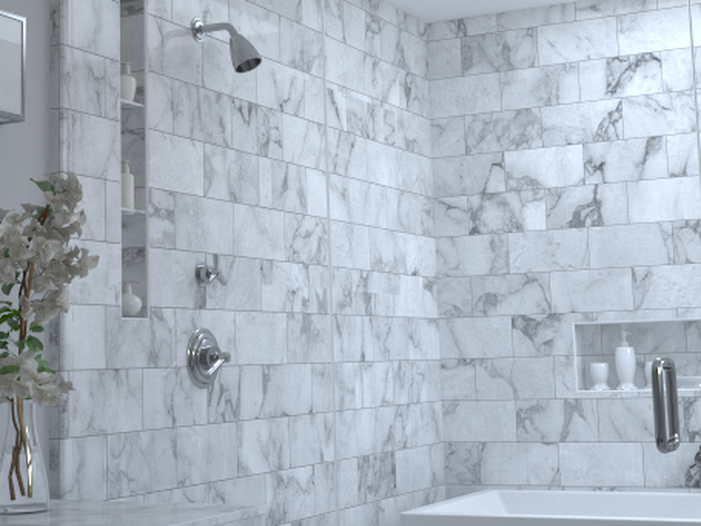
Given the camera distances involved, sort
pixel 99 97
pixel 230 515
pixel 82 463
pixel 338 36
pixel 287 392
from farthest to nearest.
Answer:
pixel 338 36 → pixel 99 97 → pixel 287 392 → pixel 82 463 → pixel 230 515

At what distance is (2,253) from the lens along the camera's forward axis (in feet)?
9.58

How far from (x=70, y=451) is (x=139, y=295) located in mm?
3092

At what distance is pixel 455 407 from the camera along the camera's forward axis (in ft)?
23.1

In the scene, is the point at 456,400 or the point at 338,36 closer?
the point at 456,400

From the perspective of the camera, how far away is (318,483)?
6.27m

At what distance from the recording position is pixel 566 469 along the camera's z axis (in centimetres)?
666

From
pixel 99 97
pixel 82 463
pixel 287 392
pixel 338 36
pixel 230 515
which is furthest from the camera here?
pixel 338 36

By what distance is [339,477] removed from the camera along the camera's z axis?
6370 mm

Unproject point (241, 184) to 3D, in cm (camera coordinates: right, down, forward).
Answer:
(-55, -39, 682)

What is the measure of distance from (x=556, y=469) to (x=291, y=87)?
7.91 feet

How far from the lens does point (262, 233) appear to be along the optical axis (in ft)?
22.1

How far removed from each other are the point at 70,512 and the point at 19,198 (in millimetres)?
791

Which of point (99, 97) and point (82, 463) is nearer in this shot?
point (82, 463)

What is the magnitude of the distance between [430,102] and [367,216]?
3.62 ft

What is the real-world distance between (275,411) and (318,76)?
2049mm

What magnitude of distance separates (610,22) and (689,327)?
191cm

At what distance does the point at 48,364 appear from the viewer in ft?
10.0

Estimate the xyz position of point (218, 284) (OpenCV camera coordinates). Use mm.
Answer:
(-628, 100, 6477)

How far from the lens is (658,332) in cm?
685

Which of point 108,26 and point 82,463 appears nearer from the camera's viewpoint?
point 82,463

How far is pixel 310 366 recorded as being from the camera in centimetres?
650

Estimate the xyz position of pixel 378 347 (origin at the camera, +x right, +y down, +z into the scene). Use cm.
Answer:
(14, 42, 685)
